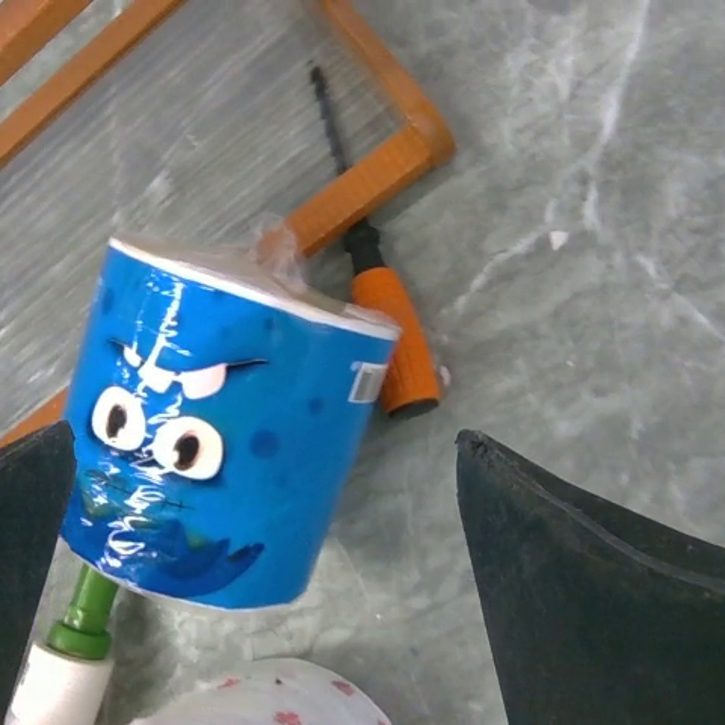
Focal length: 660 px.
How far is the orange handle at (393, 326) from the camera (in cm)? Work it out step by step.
Real size ≈ 6.4 cm
Endpoints: (378, 268), (416, 414)
Size in pixels = √((416 − 378)² + (414 − 268)²) = 151 px
Depth = focal length × real size ÷ size in pixels = 660 × 6.4 ÷ 151 = 28.0 cm
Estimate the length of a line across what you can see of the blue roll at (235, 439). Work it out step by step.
Real size ≈ 9.5 cm
Endpoints: (72, 385), (346, 476)
Size in pixels = √((346 − 72)² + (476 − 385)²) = 289 px
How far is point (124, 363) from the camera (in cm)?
20.0
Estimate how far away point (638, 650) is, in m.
0.070
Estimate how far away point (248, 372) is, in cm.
19.5
